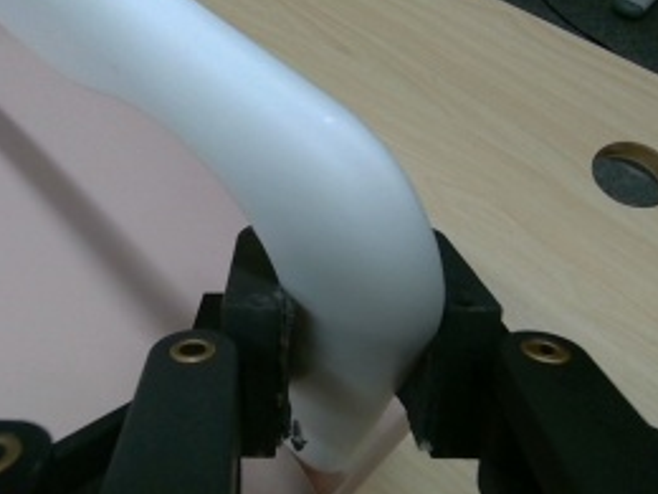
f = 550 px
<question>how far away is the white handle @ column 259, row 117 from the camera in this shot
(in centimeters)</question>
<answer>The camera is 7 cm from the white handle @ column 259, row 117.</answer>
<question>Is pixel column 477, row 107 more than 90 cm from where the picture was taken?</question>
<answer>no</answer>
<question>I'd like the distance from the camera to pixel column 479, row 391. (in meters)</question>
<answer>It's 0.08 m away.</answer>
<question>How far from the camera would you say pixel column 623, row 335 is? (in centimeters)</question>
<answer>Its depth is about 32 cm.</answer>
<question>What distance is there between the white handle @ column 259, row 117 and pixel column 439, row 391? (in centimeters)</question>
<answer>Approximately 5 cm.</answer>
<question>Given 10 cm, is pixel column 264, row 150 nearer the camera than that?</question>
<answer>yes</answer>
